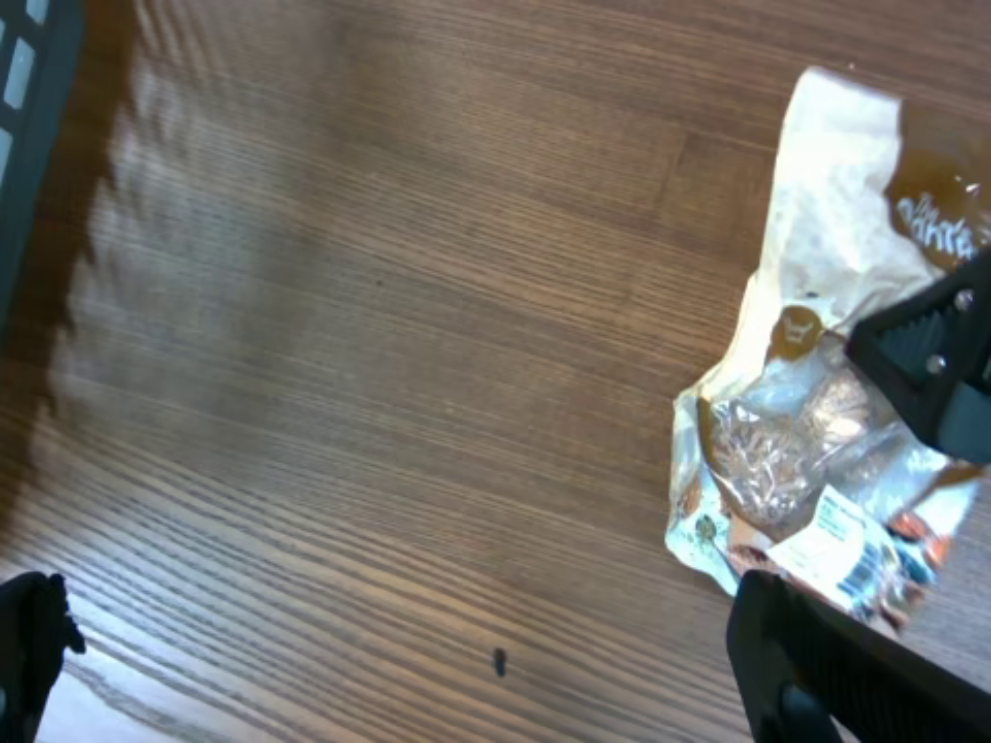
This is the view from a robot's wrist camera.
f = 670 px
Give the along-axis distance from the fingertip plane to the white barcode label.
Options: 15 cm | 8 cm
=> 15 cm
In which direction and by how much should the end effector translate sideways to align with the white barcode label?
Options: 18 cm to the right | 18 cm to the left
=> 18 cm to the right
